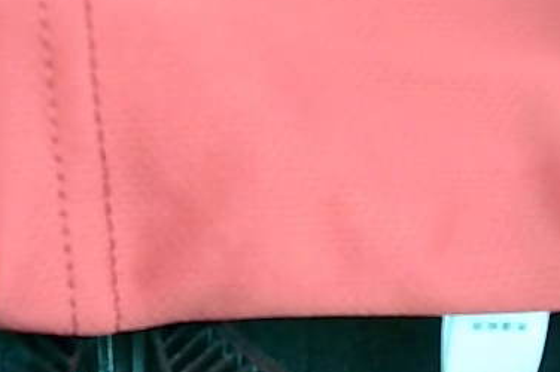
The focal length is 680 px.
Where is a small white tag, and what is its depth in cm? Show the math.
Pixel: (495, 345)
Endpoints: (441, 350), (544, 346)
Span in the image = √((544 − 441)² + (350 − 346)²) = 103 px
True span ≈ 1.7 cm
Depth = focal length × true span / span in the image = 680 × 1.7 / 103 = 11.2 cm
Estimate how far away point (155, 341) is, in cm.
10.6
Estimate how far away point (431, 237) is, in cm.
10.9
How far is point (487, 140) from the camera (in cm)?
10.9
